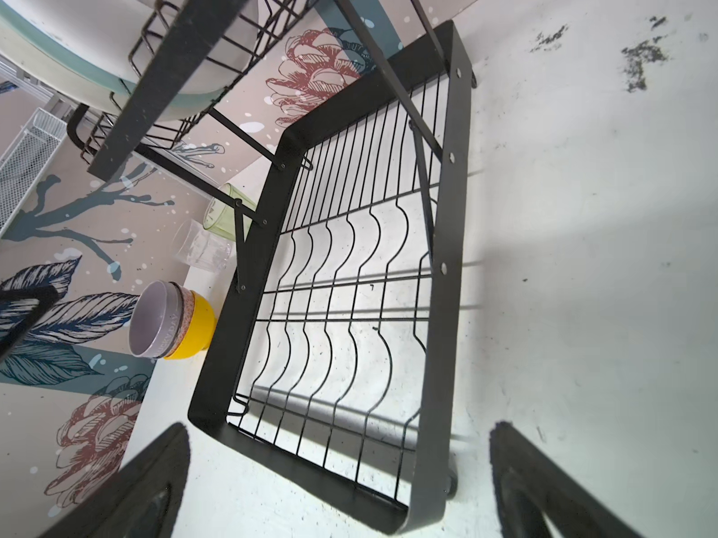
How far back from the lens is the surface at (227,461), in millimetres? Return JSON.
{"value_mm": 375}

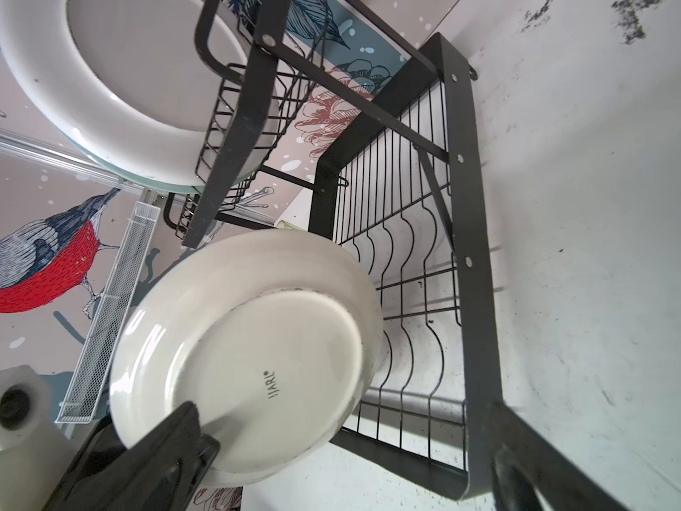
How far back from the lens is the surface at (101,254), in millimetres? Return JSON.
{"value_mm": 717}

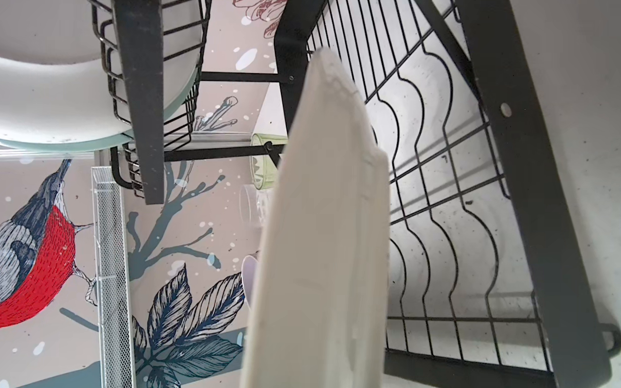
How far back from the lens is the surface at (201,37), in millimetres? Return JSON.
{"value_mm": 262}

